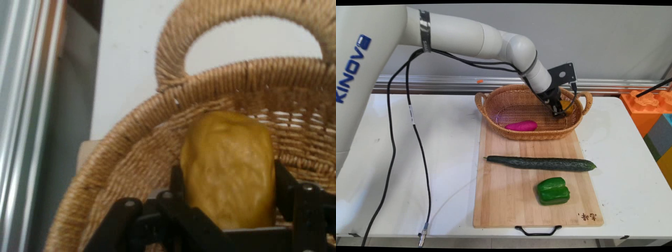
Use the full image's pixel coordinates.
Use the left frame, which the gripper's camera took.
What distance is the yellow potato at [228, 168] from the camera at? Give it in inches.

About 6.2 inches.

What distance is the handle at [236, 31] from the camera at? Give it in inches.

About 11.5 inches.

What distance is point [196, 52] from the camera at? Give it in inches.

About 11.8 inches.

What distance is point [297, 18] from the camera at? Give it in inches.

About 5.7 inches.

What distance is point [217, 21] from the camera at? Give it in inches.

About 5.9 inches.

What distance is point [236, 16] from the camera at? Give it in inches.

About 5.8 inches.

